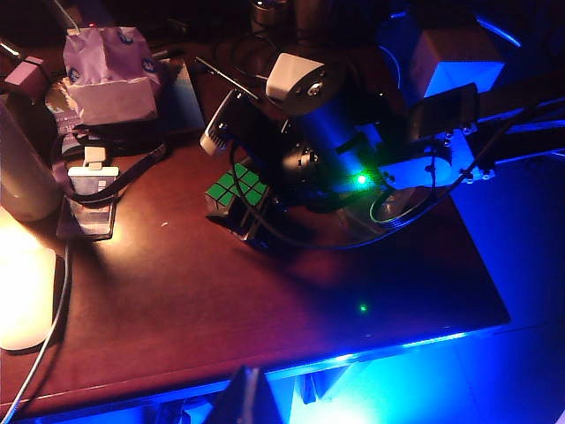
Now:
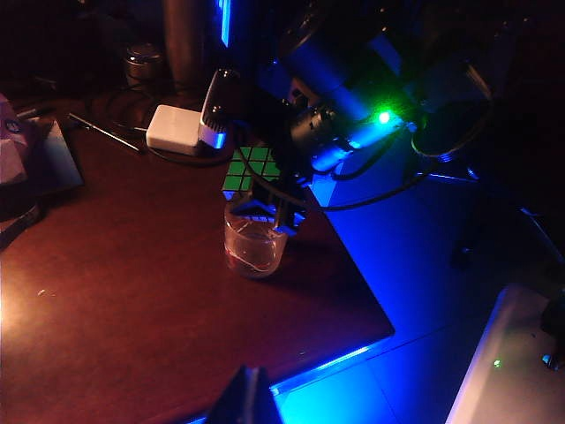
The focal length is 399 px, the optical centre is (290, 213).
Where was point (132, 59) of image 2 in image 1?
[260, 4]
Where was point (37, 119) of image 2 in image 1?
[168, 61]
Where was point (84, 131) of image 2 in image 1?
[209, 75]
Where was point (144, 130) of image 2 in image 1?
[265, 78]
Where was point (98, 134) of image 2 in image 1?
[221, 80]
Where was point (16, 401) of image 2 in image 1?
[137, 319]
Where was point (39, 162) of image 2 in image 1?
[168, 102]
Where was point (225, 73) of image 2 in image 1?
moved
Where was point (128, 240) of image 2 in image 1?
hidden
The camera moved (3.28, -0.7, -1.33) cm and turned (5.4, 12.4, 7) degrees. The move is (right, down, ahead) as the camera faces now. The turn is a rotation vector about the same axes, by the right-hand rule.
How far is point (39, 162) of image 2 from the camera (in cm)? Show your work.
Same point in image 1: (168, 102)
Lens distortion: small
Without the rotation = (168, 102) rotated by (-5.4, -12.4, -7) degrees = (57, 155)
Disparity in x = 57 − 39 = 18 px
Pixels from centre = 57 − 290 = -233 px
Depth = (focal length × move right − pixels from centre × move ahead) ÷ disparity = (399 × 3.28 − (-233) × (-1.33)) ÷ 18 = (1308.72 − 309.89) ÷ 18 = 998.83 ÷ 18 = 55.5 cm
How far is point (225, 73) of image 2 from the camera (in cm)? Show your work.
Same point in image 1: it moved, so can't triangulate
Depth by eye ≈ 34.3 cm
